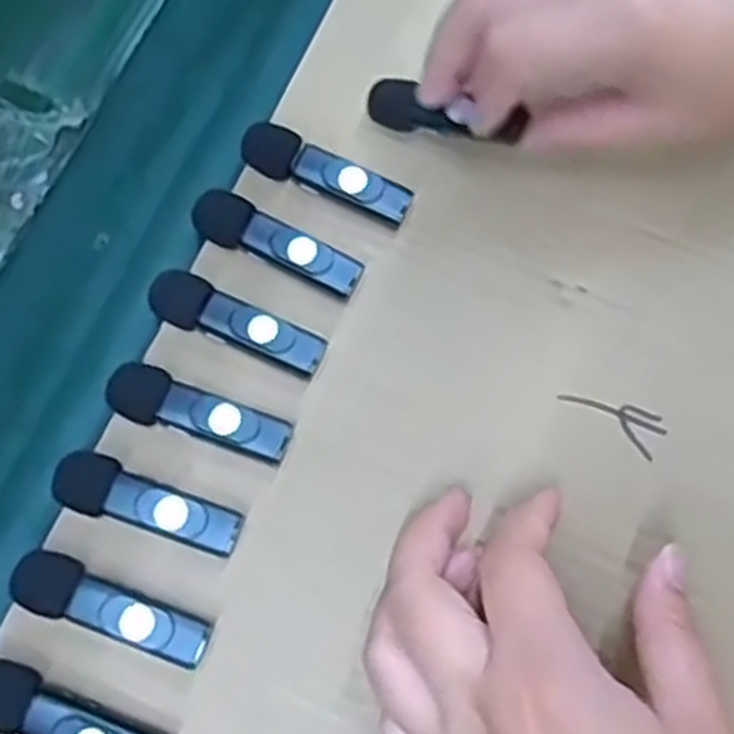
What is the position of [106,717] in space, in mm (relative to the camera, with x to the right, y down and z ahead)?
(-80, 106, 301)

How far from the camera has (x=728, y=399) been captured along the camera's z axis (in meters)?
0.34

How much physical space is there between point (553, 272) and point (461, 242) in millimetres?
36

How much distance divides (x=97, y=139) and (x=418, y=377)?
0.16 meters

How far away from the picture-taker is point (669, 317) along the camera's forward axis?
0.35m

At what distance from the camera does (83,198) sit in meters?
0.36

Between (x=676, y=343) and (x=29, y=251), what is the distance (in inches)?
9.74

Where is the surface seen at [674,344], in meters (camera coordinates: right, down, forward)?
(0.113, -0.009, 0.344)

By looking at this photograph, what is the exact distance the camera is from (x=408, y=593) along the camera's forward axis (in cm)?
28.9

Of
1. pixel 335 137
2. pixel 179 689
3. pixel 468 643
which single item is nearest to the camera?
pixel 468 643

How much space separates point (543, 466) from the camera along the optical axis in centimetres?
33.4

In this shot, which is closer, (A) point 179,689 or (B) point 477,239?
(A) point 179,689

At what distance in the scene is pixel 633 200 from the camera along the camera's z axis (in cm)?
35.5

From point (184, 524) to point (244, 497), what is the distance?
2.2 centimetres

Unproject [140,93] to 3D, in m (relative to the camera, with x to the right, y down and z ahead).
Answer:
(-0.091, -0.110, 0.370)

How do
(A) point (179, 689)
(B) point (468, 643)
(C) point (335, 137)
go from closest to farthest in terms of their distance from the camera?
(B) point (468, 643)
(A) point (179, 689)
(C) point (335, 137)

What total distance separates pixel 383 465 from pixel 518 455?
48 mm

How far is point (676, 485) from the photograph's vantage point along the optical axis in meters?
0.33

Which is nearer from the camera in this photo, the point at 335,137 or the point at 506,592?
the point at 506,592

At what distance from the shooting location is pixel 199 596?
0.32 metres

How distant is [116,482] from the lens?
319mm

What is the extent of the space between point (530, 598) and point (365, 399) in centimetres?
9.6
